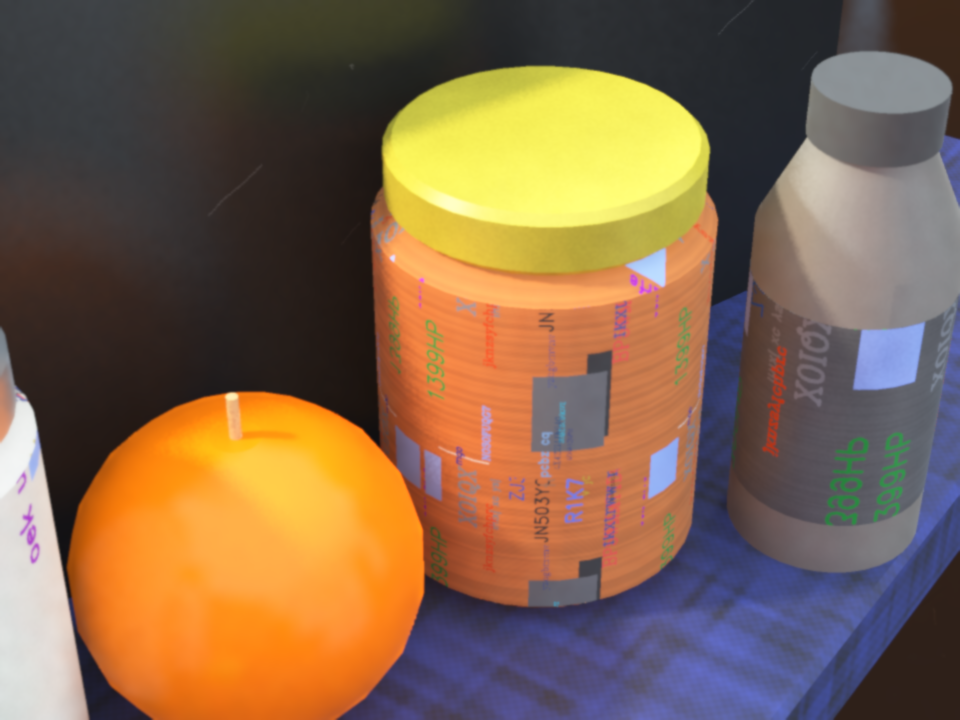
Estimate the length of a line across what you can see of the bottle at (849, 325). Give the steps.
Physical span ≈ 12.6 cm
Edges: (825, 571), (877, 52)
Apparent span = √((877 − 825)² + (571 − 52)²) = 522 px
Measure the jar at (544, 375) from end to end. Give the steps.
Physical span ≈ 12.6 cm
Edges: (544, 67), (544, 607)
Apparent span = 607 − 67 = 540 px
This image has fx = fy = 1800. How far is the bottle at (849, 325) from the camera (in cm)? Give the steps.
Distance from the camera = focal length × physical span ÷ apparent span = 1800 × 12.6 ÷ 522 = 43.4 cm
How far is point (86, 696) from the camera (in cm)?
40.8
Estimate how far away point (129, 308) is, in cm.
40.4
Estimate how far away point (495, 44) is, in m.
0.435
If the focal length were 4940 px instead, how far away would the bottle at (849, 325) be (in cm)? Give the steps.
Distance from the camera = focal length × physical span ÷ apparent span = 4940 × 12.6 ÷ 522 = 119.2 cm
